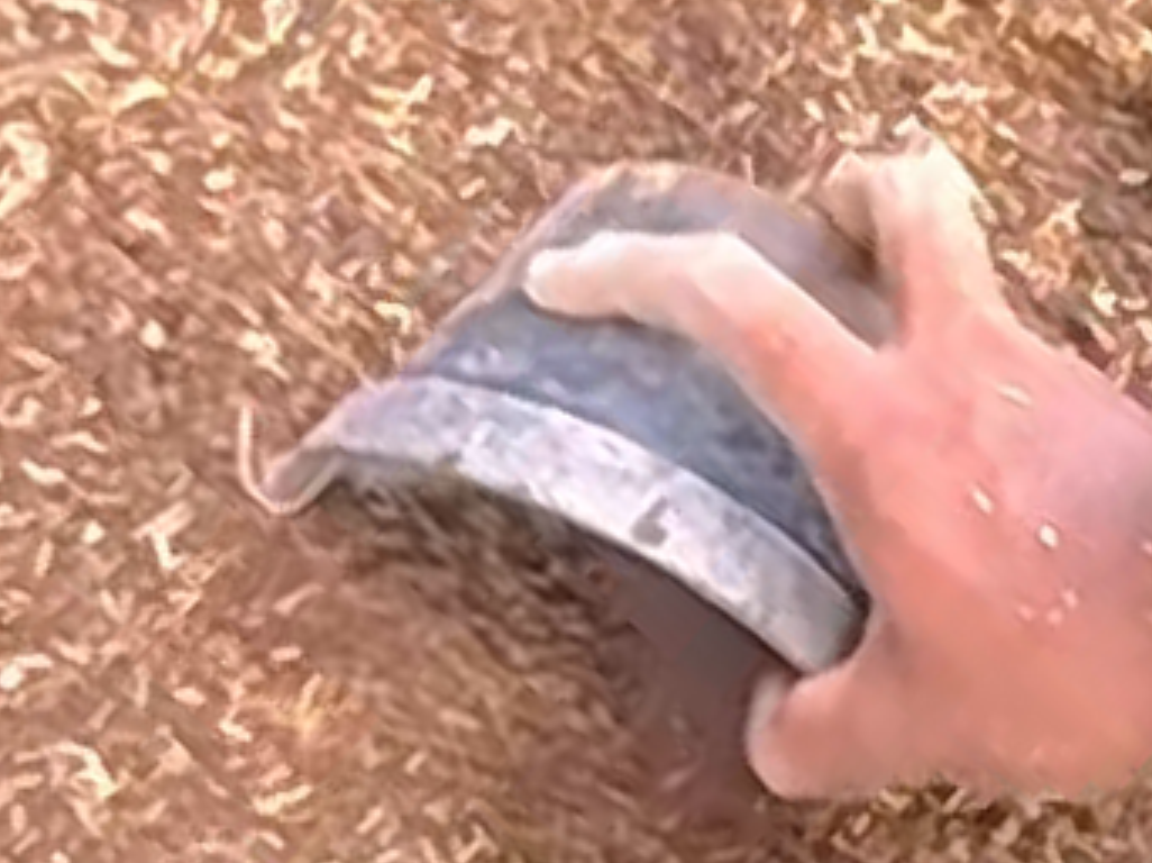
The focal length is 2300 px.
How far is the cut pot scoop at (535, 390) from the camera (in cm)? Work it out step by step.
Endpoints: (278, 460), (856, 642)
Physical size ≈ 12.4 cm
Size in the image = √((856 − 278)² + (642 − 460)²) = 606 px
Depth = focal length × physical size ÷ size in the image = 2300 × 12.4 ÷ 606 = 47.1 cm
